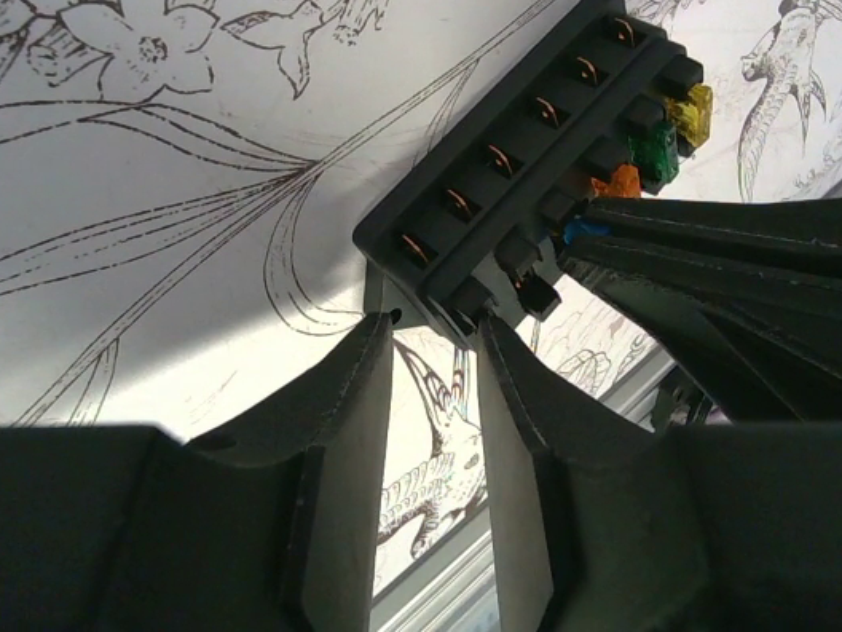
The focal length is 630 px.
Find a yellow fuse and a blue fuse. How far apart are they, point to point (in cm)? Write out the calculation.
Yellow fuse: at (691, 114), depth ≈ 15.9 cm
Blue fuse: at (578, 225), depth ≈ 14.7 cm
Gap in the image plane ≈ 4.3 cm
Depth gap = 15.9 - 14.7 = 1.2 cm
Total distance = √(gap in the image plane² + depth gap²) = √(4.3² + 1.2²) = 4.5 cm
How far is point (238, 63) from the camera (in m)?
0.110
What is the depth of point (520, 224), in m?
0.145
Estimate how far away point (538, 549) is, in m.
0.060
